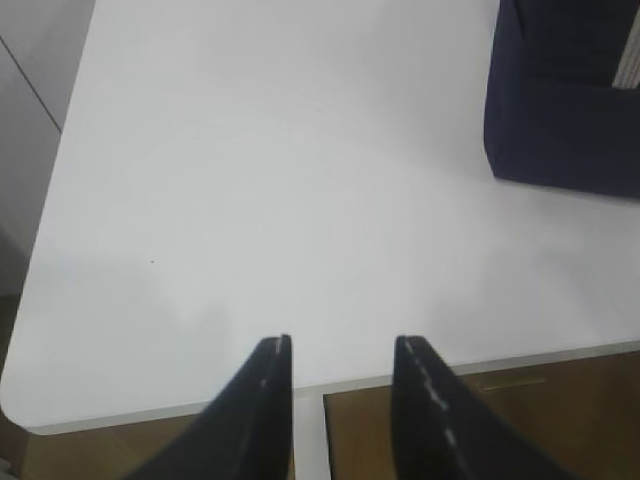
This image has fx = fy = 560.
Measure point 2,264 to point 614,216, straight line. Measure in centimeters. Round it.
around 125 cm

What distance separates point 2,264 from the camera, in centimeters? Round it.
around 126 cm

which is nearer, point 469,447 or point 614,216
point 469,447

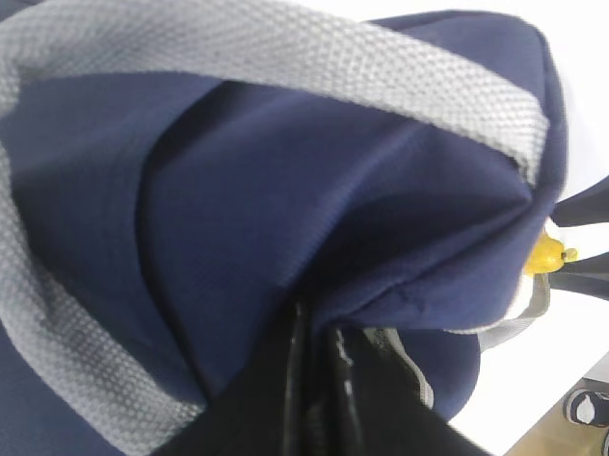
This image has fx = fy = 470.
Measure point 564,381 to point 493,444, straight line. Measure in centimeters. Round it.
around 10 cm

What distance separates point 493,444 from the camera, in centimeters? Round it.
around 41 cm

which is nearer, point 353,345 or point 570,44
point 353,345

